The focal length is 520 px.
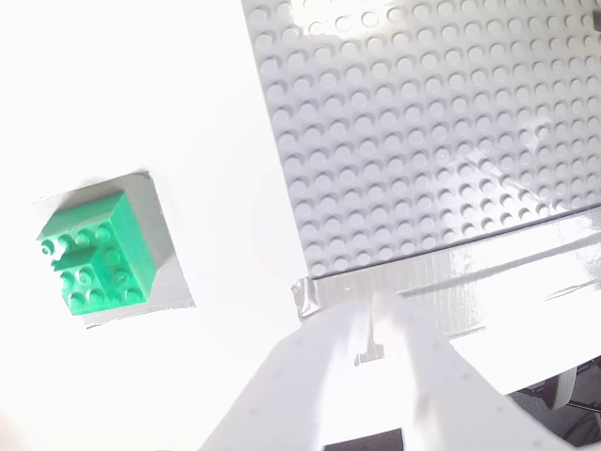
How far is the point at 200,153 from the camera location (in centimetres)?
15.9

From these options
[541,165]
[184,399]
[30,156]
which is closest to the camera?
[30,156]

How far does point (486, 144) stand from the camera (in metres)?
0.169

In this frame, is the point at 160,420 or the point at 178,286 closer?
the point at 178,286

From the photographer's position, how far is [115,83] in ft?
0.472

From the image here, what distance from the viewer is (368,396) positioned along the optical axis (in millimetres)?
219

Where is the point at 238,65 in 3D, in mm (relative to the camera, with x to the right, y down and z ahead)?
(-27, -42, 149)

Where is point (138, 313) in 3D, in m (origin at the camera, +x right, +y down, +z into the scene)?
(-0.073, 0.041, 0.182)

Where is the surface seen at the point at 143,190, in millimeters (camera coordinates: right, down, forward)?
(-62, -5, 161)

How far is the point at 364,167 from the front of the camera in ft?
0.551

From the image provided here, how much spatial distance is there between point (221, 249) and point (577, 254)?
146mm

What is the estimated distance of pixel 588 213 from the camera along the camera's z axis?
188 mm

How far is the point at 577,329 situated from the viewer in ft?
0.723

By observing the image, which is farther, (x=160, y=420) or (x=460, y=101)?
(x=160, y=420)

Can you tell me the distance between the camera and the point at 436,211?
0.180 metres

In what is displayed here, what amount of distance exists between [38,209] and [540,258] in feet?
0.647

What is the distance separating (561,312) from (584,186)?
0.214 feet

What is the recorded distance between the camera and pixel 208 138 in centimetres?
15.7

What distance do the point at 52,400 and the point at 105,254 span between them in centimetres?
11.6

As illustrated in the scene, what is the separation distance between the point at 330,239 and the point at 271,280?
0.086 ft

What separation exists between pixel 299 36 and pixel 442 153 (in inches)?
2.44

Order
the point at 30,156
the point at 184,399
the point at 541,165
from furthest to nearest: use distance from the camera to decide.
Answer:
the point at 184,399
the point at 541,165
the point at 30,156

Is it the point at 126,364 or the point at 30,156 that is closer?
the point at 30,156
